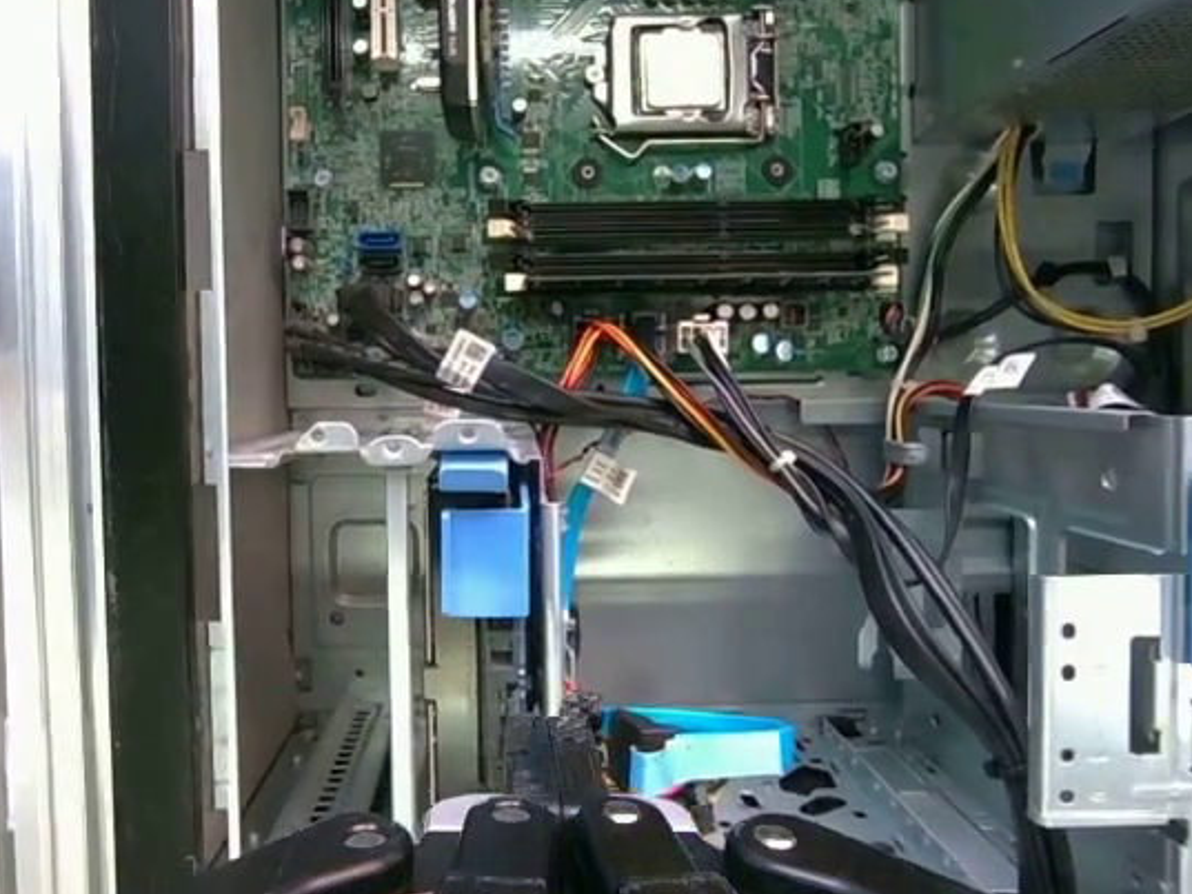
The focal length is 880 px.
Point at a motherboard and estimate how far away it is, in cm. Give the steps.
Position in the image: (596, 92)
Edges: (287, 119), (900, 119)
Size in pixels = 900 - 287 = 613 px
True size ~ 24.3 cm
Distance from the camera = focal length * true size / size in pixels = 880 * 24.3 / 613 = 34.9 cm
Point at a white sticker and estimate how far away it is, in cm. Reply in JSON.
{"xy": [462, 364], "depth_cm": 28.1}
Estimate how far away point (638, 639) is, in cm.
37.1
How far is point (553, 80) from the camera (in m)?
0.35
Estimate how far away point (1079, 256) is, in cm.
35.7
